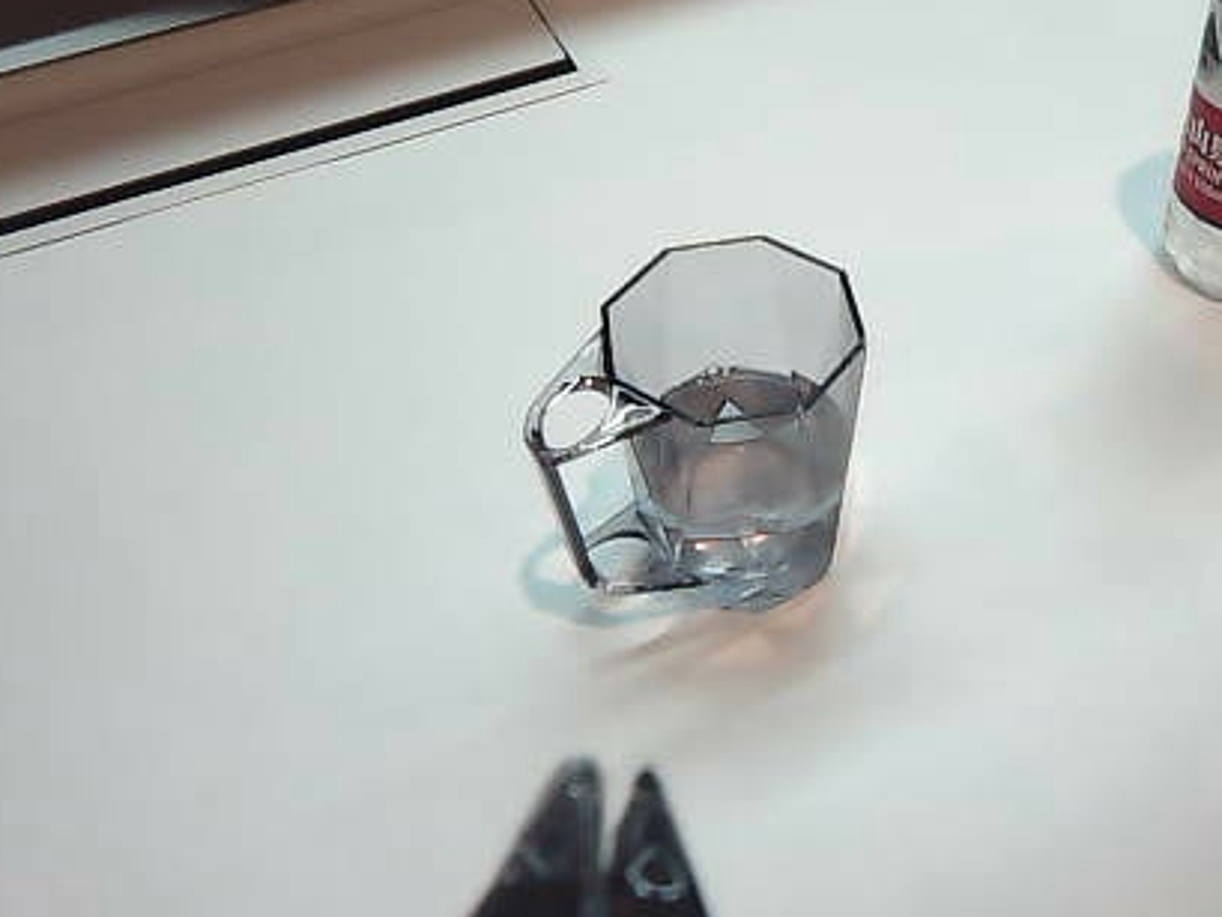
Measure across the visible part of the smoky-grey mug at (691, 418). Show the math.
Physical size: about 11.3 cm
Endpoints: (679, 592), (705, 244)
Size in the image = sqrt((705 - 679)^2 + (592 - 244)^2) = 349 px
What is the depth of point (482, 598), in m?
0.46
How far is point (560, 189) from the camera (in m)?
0.62
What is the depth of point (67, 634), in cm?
45.7
